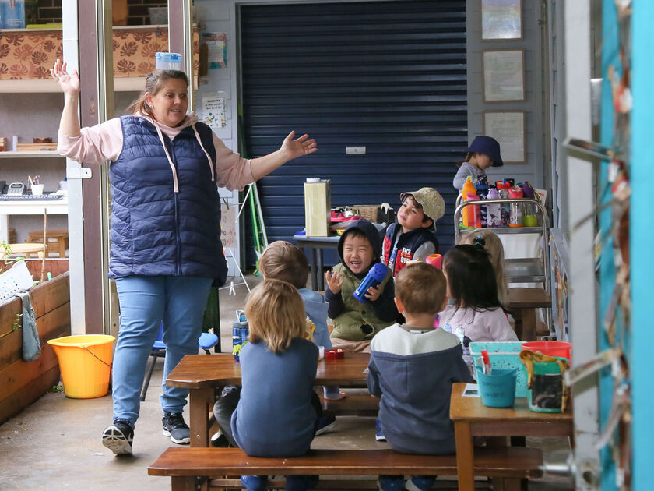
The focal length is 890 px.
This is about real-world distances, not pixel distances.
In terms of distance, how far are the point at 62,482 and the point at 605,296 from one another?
3061 mm

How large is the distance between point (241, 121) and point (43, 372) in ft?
19.7

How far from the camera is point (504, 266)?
4240 mm

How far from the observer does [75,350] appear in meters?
5.31

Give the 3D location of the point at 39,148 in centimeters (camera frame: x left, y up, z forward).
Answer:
(339, 114, 1051)

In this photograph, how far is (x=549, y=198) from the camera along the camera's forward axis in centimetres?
903

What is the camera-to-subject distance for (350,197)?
11.0 m

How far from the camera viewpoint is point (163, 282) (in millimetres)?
4240

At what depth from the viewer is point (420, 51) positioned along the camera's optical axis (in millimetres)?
10722

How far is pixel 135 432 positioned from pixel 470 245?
7.02ft

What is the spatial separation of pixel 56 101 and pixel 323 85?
3.34 metres

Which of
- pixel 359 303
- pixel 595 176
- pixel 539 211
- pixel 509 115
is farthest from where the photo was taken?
pixel 509 115

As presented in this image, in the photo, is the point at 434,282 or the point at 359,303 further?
the point at 359,303

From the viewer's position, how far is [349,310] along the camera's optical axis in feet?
15.1

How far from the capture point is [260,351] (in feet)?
10.4

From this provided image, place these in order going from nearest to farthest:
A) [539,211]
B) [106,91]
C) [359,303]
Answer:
[359,303]
[106,91]
[539,211]

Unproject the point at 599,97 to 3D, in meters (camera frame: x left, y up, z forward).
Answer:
(-0.70, 0.38, 2.28)

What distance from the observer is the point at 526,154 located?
10387 mm

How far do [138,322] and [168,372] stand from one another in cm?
39

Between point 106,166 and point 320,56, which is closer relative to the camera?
point 106,166

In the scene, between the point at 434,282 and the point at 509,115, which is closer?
the point at 434,282

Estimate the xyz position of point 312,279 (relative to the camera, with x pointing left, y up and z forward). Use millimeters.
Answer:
(136, -320, 8393)

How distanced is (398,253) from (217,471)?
2.32 m
